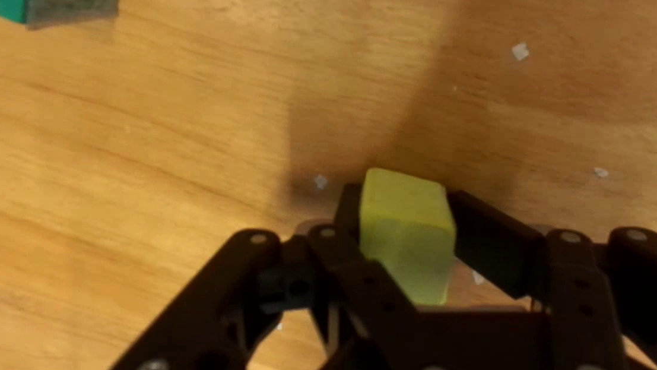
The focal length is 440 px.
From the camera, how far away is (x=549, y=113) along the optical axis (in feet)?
0.482

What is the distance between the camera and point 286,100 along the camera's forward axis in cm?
16.0

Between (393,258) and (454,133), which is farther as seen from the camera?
(454,133)

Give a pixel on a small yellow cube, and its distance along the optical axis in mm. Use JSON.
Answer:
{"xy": [408, 250], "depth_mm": 134}

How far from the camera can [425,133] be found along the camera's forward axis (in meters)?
0.157

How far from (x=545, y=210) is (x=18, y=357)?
276mm

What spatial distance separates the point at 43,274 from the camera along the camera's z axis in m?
0.214

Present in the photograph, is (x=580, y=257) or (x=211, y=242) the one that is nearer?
(x=580, y=257)

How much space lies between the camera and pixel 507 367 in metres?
0.082

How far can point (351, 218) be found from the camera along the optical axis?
0.137 metres

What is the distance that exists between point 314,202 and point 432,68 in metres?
0.068

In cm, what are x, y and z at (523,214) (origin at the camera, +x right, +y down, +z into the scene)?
(7.3, 1.1, 16.4)

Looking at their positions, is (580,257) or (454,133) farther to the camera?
(454,133)

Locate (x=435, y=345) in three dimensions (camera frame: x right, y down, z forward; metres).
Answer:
(0.019, 0.028, 0.076)

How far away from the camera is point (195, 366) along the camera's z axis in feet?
0.263

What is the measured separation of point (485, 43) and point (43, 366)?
0.273 metres

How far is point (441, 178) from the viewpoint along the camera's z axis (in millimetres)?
163
